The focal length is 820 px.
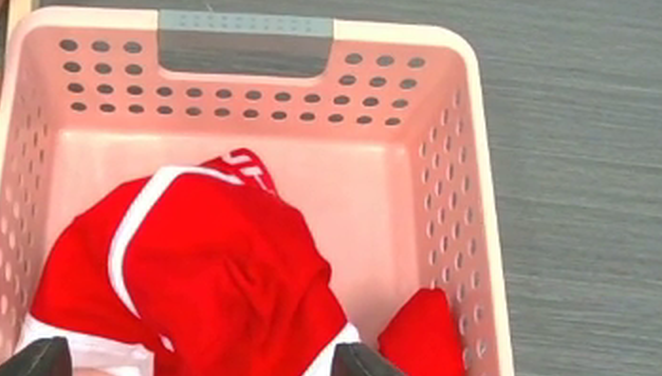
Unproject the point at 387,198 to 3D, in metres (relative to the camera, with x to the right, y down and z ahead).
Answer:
(0.028, 0.006, 0.444)

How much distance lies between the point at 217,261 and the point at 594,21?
0.310 meters

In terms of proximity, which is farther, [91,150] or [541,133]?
[541,133]

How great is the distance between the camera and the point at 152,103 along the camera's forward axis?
1.359 feet

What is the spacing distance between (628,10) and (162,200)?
1.096ft

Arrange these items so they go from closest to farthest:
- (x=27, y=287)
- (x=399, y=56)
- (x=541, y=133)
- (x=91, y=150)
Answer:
(x=27, y=287) < (x=399, y=56) < (x=91, y=150) < (x=541, y=133)

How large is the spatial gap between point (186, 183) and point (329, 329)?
0.285 ft

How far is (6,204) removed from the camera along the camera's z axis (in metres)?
0.333

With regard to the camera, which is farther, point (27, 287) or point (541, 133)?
point (541, 133)

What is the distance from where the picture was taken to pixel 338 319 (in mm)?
329

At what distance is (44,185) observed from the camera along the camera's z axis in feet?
1.319

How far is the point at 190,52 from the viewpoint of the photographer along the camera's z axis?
1.270 feet

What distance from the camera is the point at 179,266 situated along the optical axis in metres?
0.326

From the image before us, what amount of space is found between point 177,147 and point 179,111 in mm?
23

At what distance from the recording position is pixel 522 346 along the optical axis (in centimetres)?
42.1

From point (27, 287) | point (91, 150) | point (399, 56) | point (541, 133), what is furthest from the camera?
point (541, 133)

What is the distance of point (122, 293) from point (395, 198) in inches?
6.63

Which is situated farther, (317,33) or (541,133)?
(541,133)

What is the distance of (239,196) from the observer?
13.82 inches

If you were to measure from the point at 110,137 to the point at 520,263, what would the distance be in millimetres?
225

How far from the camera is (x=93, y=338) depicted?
0.344m

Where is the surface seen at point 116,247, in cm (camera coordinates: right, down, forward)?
(-8.9, 2.5, 33.0)

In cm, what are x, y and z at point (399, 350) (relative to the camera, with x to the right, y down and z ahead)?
(2.7, 6.7, 33.9)
